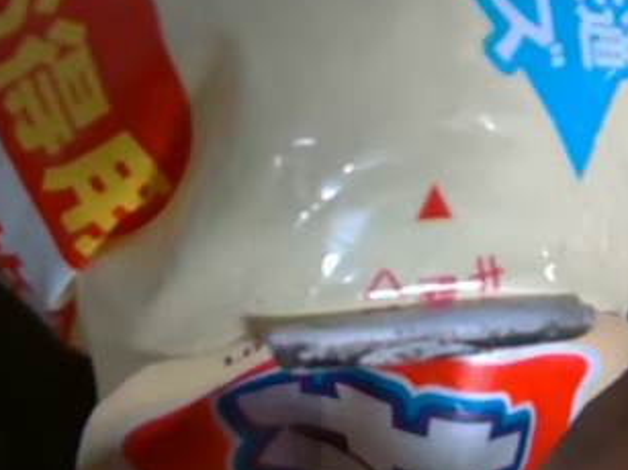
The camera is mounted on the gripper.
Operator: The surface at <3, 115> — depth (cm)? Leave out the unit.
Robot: 8.3
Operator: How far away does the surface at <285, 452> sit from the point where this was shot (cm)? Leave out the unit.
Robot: 7.7
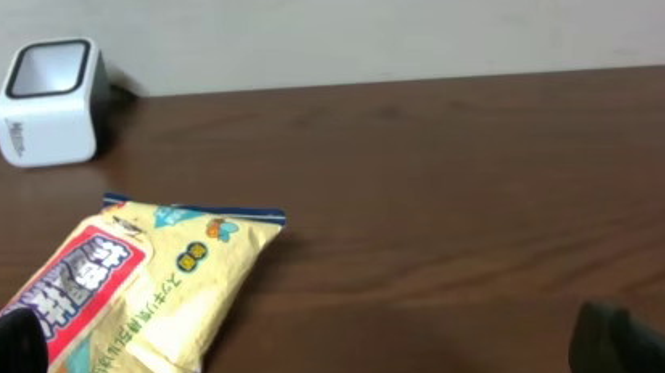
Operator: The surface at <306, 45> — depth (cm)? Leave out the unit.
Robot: 57.4
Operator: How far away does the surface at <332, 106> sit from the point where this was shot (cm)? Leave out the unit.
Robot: 55.5
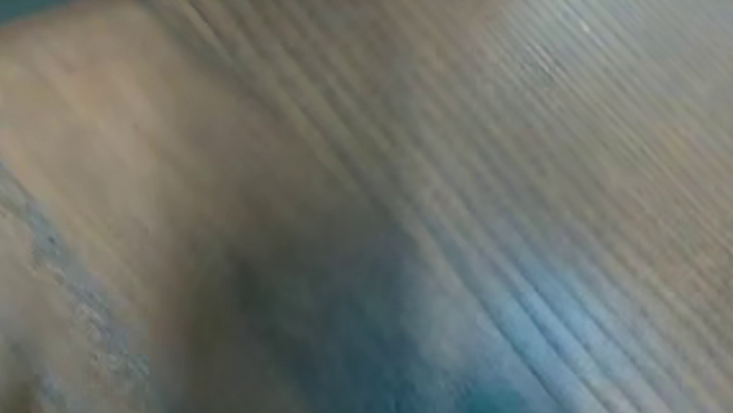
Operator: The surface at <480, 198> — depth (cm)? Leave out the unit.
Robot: 23.1
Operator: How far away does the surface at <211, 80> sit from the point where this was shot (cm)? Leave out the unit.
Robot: 21.1
